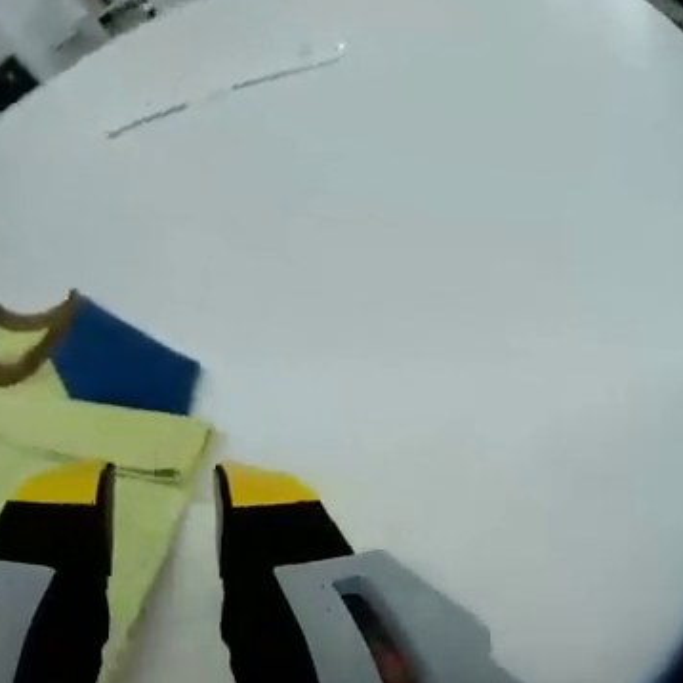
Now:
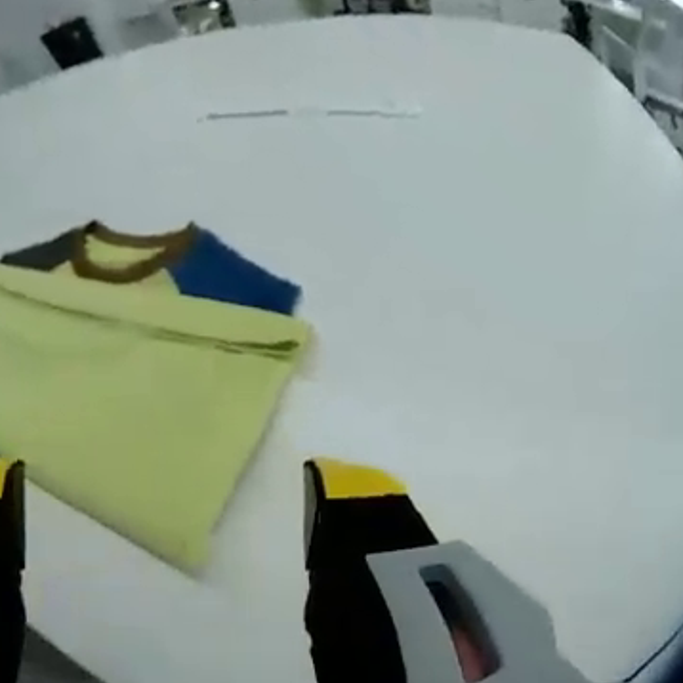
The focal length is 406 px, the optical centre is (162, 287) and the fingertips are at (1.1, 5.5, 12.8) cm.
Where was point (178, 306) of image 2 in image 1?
[60, 414]
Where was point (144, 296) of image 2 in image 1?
[31, 404]
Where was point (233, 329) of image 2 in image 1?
[116, 440]
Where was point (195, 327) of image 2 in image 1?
[78, 446]
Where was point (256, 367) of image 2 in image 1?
[148, 491]
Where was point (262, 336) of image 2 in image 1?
[146, 461]
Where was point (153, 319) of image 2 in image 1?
[40, 439]
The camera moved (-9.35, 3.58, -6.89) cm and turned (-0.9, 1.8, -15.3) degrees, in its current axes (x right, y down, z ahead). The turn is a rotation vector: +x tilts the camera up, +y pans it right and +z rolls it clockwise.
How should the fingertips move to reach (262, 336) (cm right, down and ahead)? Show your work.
In image 1: (146, 461)
Lens distortion: small
Corrected for the turn = (146, 461) rotated by (0.9, -1.8, 15.3) degrees = (89, 442)
Parallax in x = 89 - 262 = -173 px
Pixels from centre = 89 - 162 = -73 px
Depth = (focal length * move right - pixels from centre * move ahead) / parallax = (406 * (-9.35) - (-73) * (-6.89)) / (-173) = (-3796.1 - 502.97) / (-173) = -4299.07 / (-173) = 24.9 cm
Right of the camera ≈ 6.3 cm
Down from the camera ≈ 3.1 cm
Offset = (right, down, depth) - fingertips = (6.3, 3.1, 24.9) - (1.1, 5.5, 12.8) = (5.2, -2.4, 12.1) cm
Between the fingers? no
